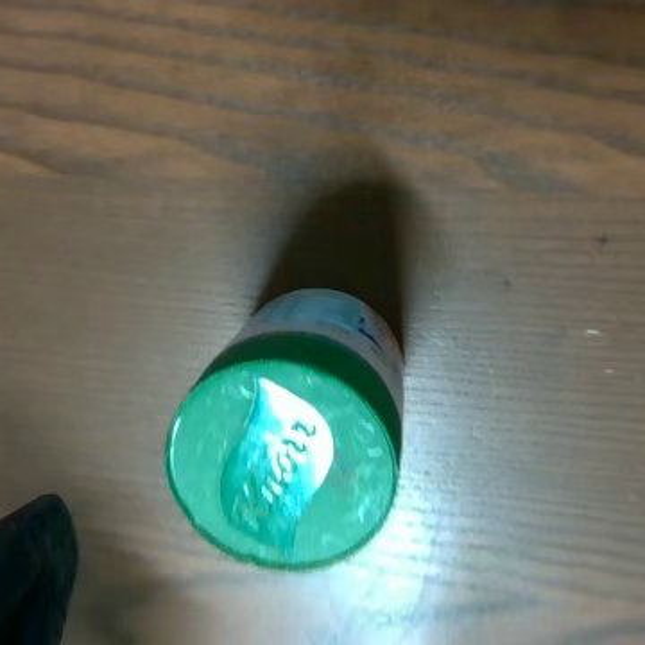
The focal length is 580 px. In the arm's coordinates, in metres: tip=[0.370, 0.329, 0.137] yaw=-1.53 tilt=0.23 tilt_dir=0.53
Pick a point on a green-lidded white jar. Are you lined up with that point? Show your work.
Green-lidded white jar: pixel (283, 441)
Where the gripper would land: (381, 387)
Gap right in the picture ≈ -0.026 m
Gap up in the picture ≈ -0.013 m
Picture right, in the arm's axes = (cos(yaw), sin(yaw)) = (cos(-1.53), sin(-1.53)) = (0.041, -0.999)
Picture up, in the arm's axes = (-sin(yaw), cos(yaw)) = (0.999, 0.041)
Move = gap right × picture right + gap up × picture up = -0.026 × (0.041, -0.999) + (-0.013) × (0.999, 0.041) = (-0.014, 0.025) m
Goal = tip + move = (0.370, 0.329) + (-0.014, 0.025) = (0.356, 0.354) m
Length of the move = √((-0.014)² + 0.025²) = 0.029 m
Lined up (within 0.02 m)? 0.029 ≥ 0.02, so no
